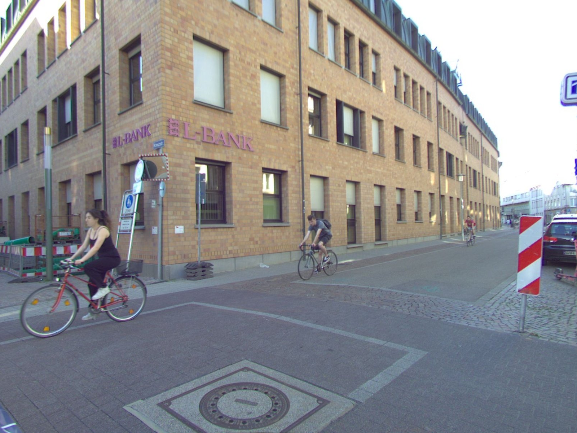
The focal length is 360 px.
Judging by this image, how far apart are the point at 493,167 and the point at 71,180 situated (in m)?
60.8

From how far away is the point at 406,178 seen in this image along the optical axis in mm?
23817

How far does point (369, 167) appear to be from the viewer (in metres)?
19.8

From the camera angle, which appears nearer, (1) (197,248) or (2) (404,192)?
(1) (197,248)

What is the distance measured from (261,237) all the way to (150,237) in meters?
4.09

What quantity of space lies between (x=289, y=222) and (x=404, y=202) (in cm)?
1204

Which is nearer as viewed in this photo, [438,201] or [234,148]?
[234,148]

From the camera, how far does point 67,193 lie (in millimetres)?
15508

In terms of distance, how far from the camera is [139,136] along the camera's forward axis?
10.7 m

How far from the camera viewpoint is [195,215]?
422 inches

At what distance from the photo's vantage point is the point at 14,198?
2131 cm

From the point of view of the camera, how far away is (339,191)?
680 inches

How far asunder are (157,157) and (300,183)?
6690mm

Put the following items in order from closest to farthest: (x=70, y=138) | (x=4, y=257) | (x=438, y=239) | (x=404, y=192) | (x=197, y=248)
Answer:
(x=197, y=248)
(x=4, y=257)
(x=70, y=138)
(x=404, y=192)
(x=438, y=239)

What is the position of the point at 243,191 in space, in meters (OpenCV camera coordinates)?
(-1.56, -0.84, 12.35)

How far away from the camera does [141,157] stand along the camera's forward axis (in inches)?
381

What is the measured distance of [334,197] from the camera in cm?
1694

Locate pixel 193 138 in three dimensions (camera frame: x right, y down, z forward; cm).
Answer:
(-289, -229, 1072)

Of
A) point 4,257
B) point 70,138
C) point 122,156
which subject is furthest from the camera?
point 70,138

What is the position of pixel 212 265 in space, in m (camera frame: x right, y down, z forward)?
(-2.23, 1.40, 10.39)

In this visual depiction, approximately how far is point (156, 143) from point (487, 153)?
54.0m

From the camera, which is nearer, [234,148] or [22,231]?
[234,148]

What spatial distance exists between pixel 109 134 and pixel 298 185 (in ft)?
23.9
